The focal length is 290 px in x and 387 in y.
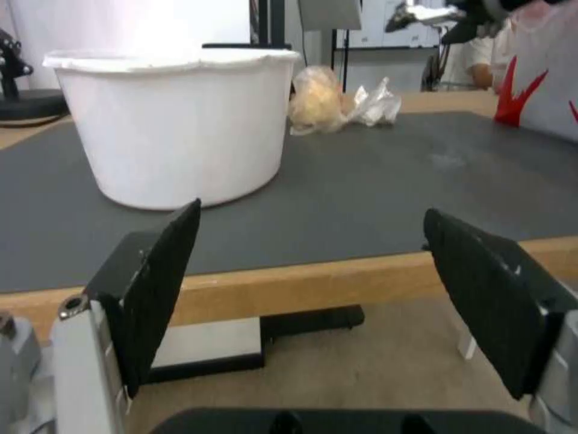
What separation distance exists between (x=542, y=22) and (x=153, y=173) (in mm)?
524

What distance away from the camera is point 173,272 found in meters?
0.11

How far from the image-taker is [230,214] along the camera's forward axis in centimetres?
25.4

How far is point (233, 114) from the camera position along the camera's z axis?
0.753 feet

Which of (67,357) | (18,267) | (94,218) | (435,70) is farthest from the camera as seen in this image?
(435,70)

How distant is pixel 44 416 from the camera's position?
0.07 m

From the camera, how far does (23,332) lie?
0.240 ft

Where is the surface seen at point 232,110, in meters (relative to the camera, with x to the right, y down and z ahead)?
(-0.043, -0.063, 0.227)

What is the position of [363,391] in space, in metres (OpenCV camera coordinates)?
(0.275, 0.472, 1.058)

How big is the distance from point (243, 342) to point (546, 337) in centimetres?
111.6

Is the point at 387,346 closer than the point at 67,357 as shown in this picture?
No

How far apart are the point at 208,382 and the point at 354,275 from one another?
3.411 ft

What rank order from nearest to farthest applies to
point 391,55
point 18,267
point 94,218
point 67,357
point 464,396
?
1. point 67,357
2. point 18,267
3. point 94,218
4. point 464,396
5. point 391,55

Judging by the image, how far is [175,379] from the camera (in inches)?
42.82

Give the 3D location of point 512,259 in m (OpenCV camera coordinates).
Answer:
(0.066, 0.009, 0.085)

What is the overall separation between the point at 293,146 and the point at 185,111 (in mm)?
207

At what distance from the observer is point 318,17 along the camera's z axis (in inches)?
77.49

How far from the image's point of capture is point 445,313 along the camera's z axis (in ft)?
4.44

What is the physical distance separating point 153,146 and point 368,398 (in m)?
1.05

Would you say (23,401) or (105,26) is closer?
(23,401)

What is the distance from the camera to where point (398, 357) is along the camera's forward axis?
3.827 ft

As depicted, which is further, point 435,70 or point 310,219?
point 435,70

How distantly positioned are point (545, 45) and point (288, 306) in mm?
484
